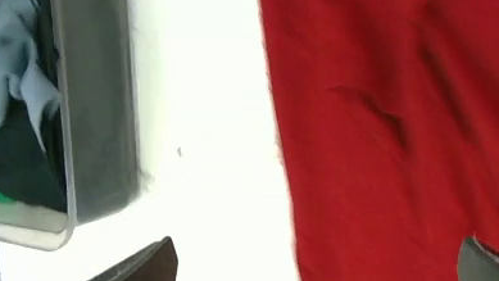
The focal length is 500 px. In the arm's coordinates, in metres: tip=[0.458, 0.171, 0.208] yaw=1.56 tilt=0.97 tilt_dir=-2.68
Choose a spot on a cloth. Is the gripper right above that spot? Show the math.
Cloth: pixel (436, 5)
Where the gripper would land: (478, 207)
Error right in the picture ≈ -0.025 m
Error up in the picture ≈ 0.119 m
Picture right, in the arm's axes = (cos(yaw), sin(yaw)) = (cos(1.56), sin(1.56)) = (0.011, 1.000)
Picture up, in the arm's axes = (-sin(yaw), cos(yaw)) = (-1.000, 0.011)
Move = error right · picture right + error up · picture up = -0.025 · (0.011, 1.000) + 0.119 · (-1.000, 0.011) = (-0.119, -0.024) m
Goal = tip + move = (0.458, 0.171) + (-0.119, -0.024) = (0.339, 0.147) m
Length of the move = √((-0.119)² + (-0.024)²) = 0.121 m
Lined up (within 0.02 m)? 0.121 ≥ 0.02, so no
